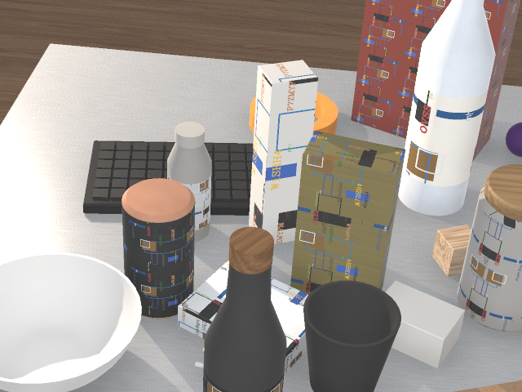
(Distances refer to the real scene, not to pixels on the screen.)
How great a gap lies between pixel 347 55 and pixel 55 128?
212.9 cm

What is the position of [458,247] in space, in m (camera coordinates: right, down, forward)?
(0.200, 0.051, 0.975)

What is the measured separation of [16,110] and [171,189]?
415 millimetres

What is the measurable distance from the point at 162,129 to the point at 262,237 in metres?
0.569

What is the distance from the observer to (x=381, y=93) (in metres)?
1.194

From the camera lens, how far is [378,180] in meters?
0.855

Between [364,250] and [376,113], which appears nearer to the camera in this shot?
[364,250]

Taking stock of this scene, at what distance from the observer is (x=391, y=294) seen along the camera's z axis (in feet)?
2.976

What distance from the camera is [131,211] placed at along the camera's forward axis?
85.2 cm

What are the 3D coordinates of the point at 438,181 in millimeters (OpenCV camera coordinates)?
(193, -16, 1051)

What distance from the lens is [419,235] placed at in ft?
3.431

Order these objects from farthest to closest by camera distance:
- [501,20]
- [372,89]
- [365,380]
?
[372,89], [501,20], [365,380]

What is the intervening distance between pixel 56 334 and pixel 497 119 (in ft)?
2.170

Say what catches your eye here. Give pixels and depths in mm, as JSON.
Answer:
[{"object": "bowl", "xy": [63, 321], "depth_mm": 899}]

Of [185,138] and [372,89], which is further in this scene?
[372,89]

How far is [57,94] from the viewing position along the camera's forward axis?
4.108 feet

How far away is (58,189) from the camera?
3.545ft

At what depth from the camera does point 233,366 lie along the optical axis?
0.677 metres
